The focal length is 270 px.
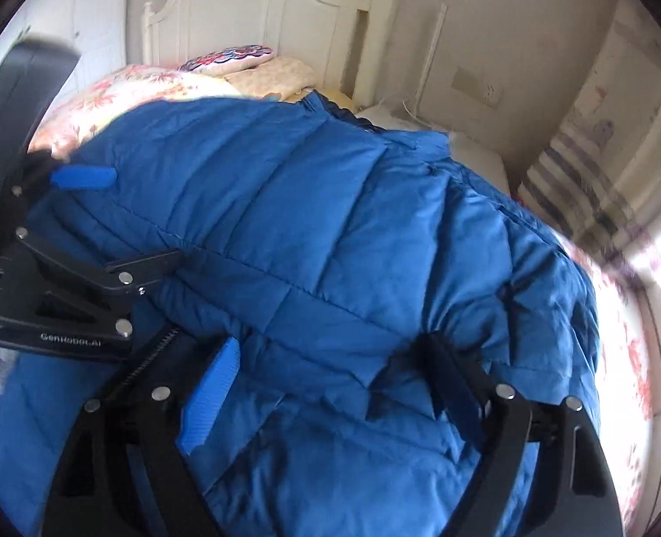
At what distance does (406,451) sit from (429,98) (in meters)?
1.053

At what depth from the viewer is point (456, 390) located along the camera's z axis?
81 mm

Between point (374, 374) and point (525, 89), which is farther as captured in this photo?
point (525, 89)

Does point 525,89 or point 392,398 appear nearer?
point 392,398

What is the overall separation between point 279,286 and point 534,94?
106.8cm

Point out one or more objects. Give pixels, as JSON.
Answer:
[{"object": "curtain", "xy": [597, 185]}]

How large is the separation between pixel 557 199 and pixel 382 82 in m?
0.724

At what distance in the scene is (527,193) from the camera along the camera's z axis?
61.0 centimetres

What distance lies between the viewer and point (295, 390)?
4.25 inches

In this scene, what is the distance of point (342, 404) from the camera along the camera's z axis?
0.342 feet

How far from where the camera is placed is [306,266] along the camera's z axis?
122mm

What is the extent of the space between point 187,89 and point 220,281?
0.388 meters

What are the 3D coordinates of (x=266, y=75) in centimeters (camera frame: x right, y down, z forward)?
(-20.8, -62.8, 70.9)

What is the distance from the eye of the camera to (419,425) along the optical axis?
0.098m

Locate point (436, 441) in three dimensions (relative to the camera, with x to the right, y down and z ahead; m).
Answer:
(0.046, 0.075, 0.094)

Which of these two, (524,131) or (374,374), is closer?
(374,374)

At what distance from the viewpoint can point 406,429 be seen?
0.321ft

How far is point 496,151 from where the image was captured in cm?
82.1
